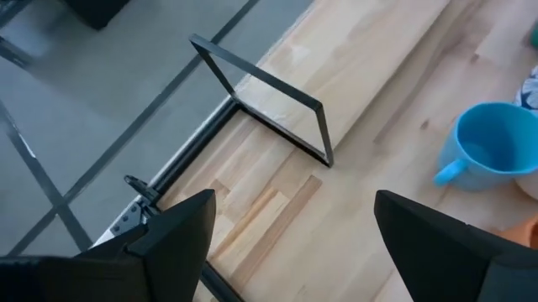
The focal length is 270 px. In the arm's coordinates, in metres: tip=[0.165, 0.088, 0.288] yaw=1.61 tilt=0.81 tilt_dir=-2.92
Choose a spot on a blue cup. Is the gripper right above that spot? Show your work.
Blue cup: at (488, 155)
Spot straight below the gripper: (321, 259)
Gap right in the image ~ 0.232 m
Gap up in the image ~ 0.123 m
Image right, in the arm's axes = (cos(yaw), sin(yaw)) = (cos(1.61), sin(1.61)) = (-0.039, 0.999)
Image up, in the arm's axes = (-sin(yaw), cos(yaw)) = (-0.999, -0.039)
Move = gap right * image right + gap up * image up = 0.232 * (-0.039, 0.999) + 0.123 * (-0.999, -0.039) = (-0.132, 0.227) m
New position = tip + move = (0.165, 0.088) + (-0.132, 0.227) = (0.033, 0.315) m
Distance to move = sqrt((-0.132)**2 + 0.227**2) = 0.263 m
Lined up (within 0.02 m)? 0.263 >= 0.02, so no
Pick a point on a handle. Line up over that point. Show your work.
Handle: at (456, 167)
Spot straight below the gripper: (321, 259)
Gap right in the image ~ 0.157 m
Gap up in the image ~ 0.085 m
Image right, in the arm's axes = (cos(yaw), sin(yaw)) = (cos(1.61), sin(1.61)) = (-0.039, 0.999)
Image up, in the arm's axes = (-sin(yaw), cos(yaw)) = (-0.999, -0.039)
Move = gap right * image right + gap up * image up = 0.157 * (-0.039, 0.999) + 0.085 * (-0.999, -0.039) = (-0.091, 0.154) m
New position = tip + move = (0.165, 0.088) + (-0.091, 0.154) = (0.074, 0.242) m
Distance to move = sqrt((-0.091)**2 + 0.154**2) = 0.179 m
Lined up already (within 0.02 m)? 0.179 >= 0.02, so no
